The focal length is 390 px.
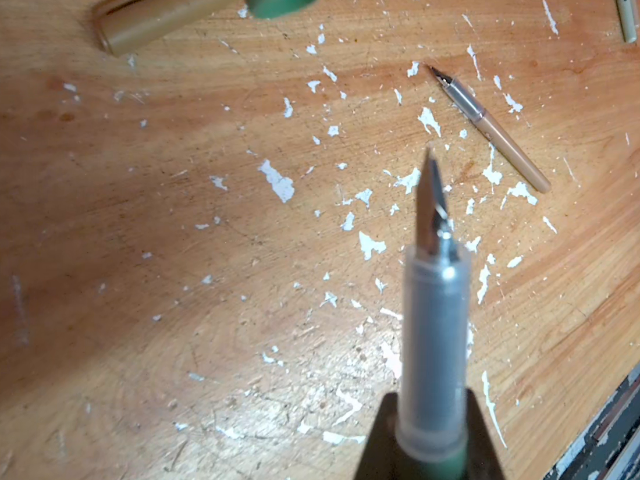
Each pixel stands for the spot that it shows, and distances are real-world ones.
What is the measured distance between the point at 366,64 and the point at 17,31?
137 mm

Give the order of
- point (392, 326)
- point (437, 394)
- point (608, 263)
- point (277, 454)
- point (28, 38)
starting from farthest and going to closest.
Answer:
point (608, 263) → point (392, 326) → point (277, 454) → point (28, 38) → point (437, 394)

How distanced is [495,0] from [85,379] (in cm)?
29.5

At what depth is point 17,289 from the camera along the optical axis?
0.533 feet

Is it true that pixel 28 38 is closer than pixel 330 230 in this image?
Yes

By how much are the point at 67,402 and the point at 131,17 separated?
0.426 ft

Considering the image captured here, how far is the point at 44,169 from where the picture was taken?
6.42 inches

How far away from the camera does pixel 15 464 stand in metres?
0.164

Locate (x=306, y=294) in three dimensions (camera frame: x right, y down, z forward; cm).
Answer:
(-0.4, 2.3, 19.7)

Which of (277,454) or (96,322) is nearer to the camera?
(96,322)

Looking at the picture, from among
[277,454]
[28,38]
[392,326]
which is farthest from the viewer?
[392,326]

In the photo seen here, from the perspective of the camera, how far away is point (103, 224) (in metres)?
0.170

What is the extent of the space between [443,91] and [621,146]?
21.7cm

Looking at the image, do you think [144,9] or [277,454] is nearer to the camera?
[144,9]

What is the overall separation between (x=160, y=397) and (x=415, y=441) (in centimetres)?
13.4

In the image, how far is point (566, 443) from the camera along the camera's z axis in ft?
0.884

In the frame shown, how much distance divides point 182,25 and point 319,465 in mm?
190

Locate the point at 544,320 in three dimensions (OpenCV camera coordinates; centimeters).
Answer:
(16.2, 5.6, 26.1)

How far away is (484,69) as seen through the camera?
23.9 cm

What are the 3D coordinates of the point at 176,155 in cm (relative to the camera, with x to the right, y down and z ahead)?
(-5.5, -3.3, 17.6)

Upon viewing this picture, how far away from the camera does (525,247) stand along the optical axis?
0.832 feet

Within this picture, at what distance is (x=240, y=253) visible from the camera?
18.6 centimetres

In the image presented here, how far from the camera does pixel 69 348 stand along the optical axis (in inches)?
6.60
